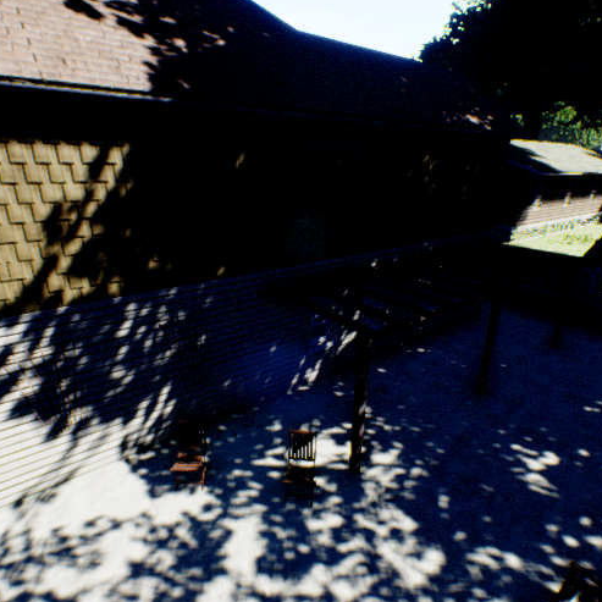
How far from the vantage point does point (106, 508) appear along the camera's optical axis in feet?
23.0

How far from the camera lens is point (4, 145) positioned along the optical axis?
5.60 meters

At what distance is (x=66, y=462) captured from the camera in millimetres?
7447

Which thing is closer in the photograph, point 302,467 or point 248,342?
point 302,467

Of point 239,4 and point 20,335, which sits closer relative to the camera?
point 20,335

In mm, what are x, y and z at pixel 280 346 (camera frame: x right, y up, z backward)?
(-535, -1154, -9991)

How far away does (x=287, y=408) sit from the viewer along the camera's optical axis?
9933 millimetres

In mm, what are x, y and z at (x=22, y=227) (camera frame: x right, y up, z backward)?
(-4330, 1139, -6000)

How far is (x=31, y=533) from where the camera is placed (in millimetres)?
6509

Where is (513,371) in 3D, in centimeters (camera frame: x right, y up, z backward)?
(641, -214, -1192)

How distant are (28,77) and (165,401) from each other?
6.15m

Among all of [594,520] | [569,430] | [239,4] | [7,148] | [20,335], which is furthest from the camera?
[239,4]

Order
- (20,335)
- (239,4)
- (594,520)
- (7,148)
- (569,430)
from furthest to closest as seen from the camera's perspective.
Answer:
(239,4), (569,430), (594,520), (20,335), (7,148)

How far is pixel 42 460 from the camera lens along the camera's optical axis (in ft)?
23.5

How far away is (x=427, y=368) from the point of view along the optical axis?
1203cm

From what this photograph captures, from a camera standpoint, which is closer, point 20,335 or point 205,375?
point 20,335

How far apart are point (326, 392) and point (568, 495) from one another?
18.1 feet

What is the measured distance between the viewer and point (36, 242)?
20.2 feet

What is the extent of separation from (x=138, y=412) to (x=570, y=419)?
10.2 metres

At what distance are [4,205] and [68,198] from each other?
87 centimetres

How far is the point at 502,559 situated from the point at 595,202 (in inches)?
1434

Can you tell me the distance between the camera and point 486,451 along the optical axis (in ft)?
28.3

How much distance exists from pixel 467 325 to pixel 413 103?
8411 millimetres
